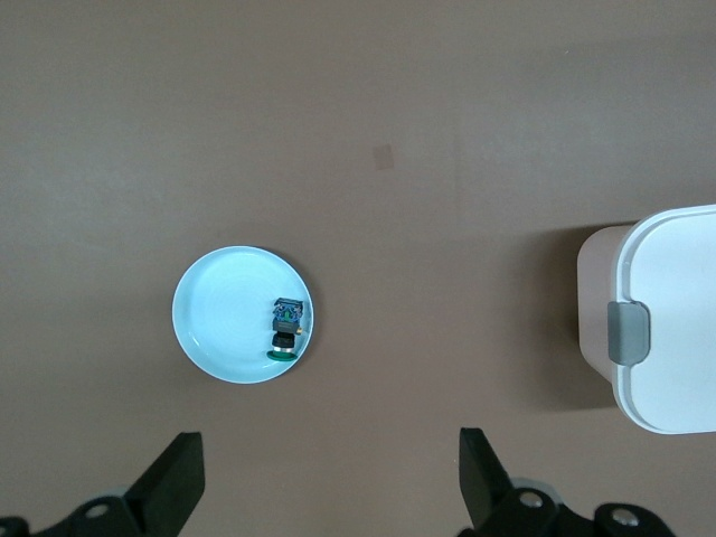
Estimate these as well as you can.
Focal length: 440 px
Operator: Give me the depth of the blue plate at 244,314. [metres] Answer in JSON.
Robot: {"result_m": 0.584}
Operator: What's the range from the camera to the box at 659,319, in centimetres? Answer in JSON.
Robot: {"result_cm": 44.1}
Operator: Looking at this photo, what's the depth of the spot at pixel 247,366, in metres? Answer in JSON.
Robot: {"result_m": 0.588}
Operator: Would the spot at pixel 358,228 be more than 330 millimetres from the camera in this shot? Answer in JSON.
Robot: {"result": true}
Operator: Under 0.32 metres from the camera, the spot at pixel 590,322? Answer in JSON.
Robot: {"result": false}
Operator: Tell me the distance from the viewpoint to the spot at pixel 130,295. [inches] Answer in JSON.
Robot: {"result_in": 23.0}
